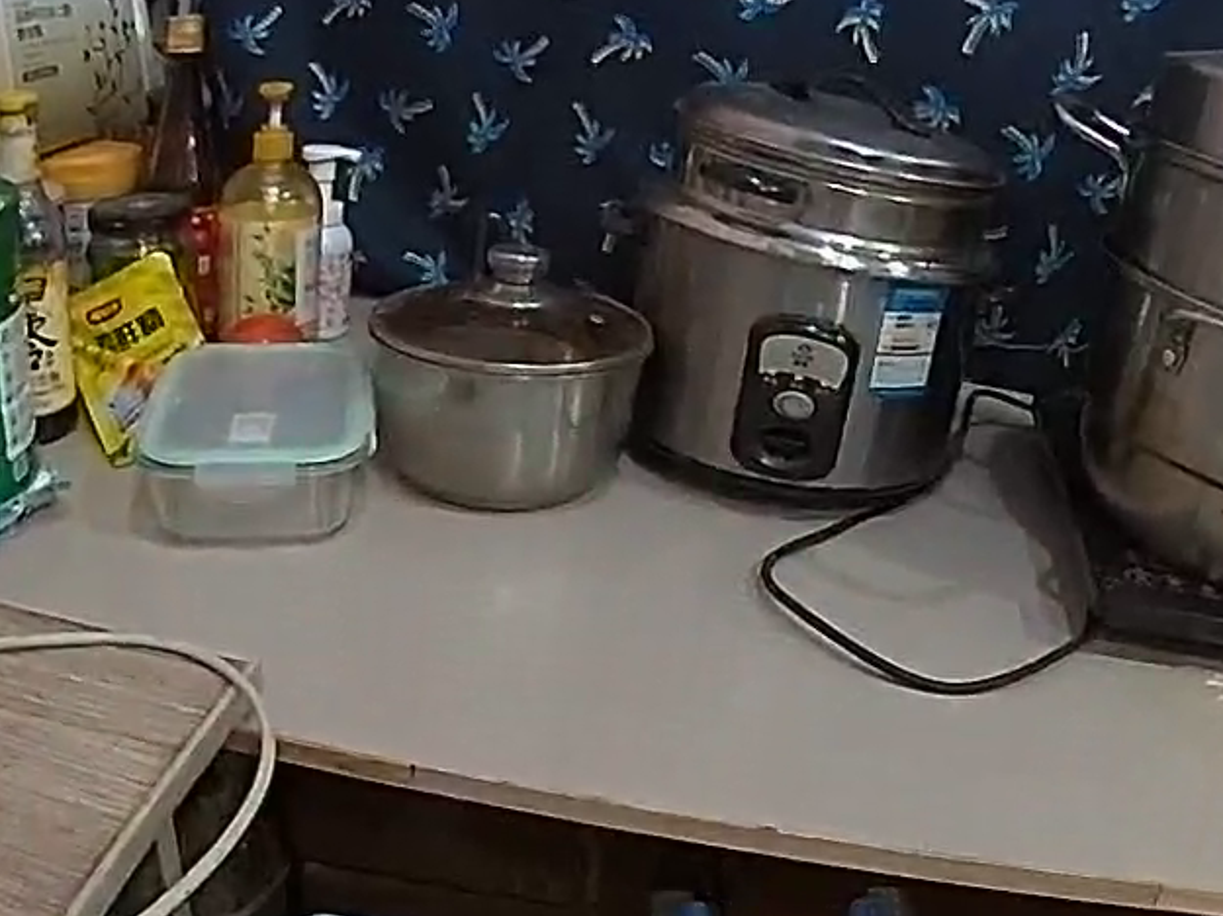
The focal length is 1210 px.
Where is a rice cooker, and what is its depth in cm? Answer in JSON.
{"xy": [813, 280], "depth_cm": 73.8}
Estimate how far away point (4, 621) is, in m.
0.527
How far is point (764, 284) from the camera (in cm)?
74.4
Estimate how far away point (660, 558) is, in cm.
74.6
